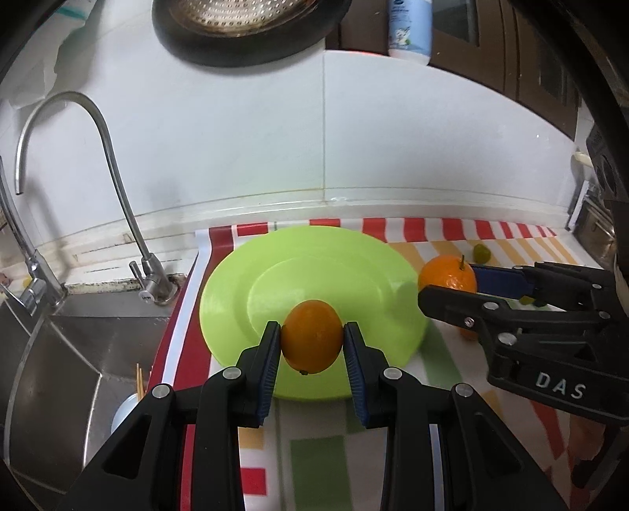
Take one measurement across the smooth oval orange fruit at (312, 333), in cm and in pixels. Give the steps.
Real span: about 3.8 cm
Endpoints: (312, 299), (312, 374)
Span in the image = 374 - 299 = 75 px
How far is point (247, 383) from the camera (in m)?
0.073
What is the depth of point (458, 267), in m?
0.126
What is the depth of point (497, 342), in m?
0.071
